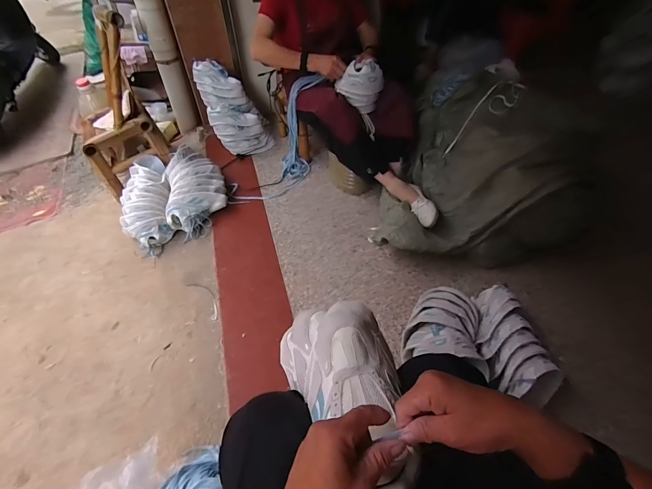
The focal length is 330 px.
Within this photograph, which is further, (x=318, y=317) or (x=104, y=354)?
(x=104, y=354)

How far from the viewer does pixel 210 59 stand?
1.488 meters

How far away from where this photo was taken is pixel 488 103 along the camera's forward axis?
3.820 feet

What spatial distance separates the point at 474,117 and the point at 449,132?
0.350 feet

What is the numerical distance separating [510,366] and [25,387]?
1343 millimetres

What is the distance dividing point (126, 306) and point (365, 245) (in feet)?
2.781

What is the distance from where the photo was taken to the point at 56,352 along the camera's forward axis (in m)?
1.032

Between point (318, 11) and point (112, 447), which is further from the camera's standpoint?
point (318, 11)

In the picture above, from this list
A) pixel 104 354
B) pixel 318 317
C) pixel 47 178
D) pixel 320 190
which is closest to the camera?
pixel 318 317

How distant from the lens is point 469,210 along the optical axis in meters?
1.049

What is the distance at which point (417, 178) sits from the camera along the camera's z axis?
4.060 ft

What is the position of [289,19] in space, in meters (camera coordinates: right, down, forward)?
(-0.135, -0.823, 1.199)

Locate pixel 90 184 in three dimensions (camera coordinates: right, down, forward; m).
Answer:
(-1.145, -0.289, 1.591)

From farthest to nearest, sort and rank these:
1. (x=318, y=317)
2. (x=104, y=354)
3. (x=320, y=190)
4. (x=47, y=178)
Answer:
(x=47, y=178)
(x=320, y=190)
(x=104, y=354)
(x=318, y=317)

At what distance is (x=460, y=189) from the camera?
1.143 metres

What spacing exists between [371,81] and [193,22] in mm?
901

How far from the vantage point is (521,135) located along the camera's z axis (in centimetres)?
108.9

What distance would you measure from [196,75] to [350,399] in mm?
1585

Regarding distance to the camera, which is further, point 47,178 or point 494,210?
point 47,178

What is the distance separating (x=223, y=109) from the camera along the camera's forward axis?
1.435 metres

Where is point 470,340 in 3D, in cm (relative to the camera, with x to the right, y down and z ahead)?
(36.5, 24.3, 82.6)

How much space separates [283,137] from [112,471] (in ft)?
4.683

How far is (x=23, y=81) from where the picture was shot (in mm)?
1966
